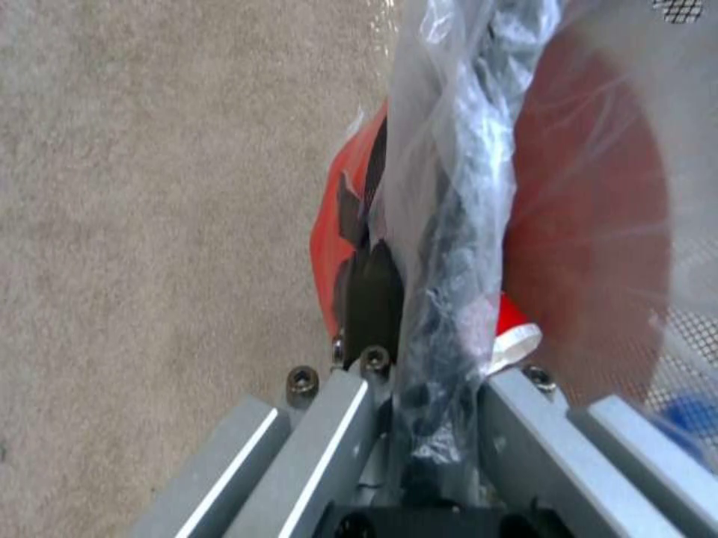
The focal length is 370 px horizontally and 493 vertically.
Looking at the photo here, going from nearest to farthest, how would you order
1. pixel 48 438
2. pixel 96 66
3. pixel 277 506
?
pixel 277 506 → pixel 48 438 → pixel 96 66

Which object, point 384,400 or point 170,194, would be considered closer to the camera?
point 384,400

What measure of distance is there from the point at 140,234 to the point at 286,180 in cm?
15.3

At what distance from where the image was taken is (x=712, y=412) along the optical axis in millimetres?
172

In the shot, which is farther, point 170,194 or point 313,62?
point 313,62

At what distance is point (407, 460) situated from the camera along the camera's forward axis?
8.8cm

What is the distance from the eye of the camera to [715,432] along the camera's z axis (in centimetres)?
16.9

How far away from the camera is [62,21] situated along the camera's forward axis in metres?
0.36

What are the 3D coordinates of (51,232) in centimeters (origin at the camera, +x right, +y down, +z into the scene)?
(-28.9, -2.4, 34.1)

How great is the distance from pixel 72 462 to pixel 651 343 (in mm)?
454

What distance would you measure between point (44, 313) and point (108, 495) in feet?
0.46

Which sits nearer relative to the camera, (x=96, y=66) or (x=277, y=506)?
(x=277, y=506)

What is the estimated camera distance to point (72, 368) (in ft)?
1.11

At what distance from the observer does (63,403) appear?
333 mm

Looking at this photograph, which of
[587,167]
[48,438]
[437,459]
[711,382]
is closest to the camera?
[437,459]

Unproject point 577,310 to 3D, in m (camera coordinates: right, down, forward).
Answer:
(0.138, 0.021, 0.228)

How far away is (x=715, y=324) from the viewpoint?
0.18 m

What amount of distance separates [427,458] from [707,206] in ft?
0.62

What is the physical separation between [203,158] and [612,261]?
0.37 meters

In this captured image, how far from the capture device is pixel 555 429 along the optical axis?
7.3 cm

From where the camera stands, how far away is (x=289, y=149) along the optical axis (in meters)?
0.42

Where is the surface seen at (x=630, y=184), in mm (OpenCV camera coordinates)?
(150, -34, 198)
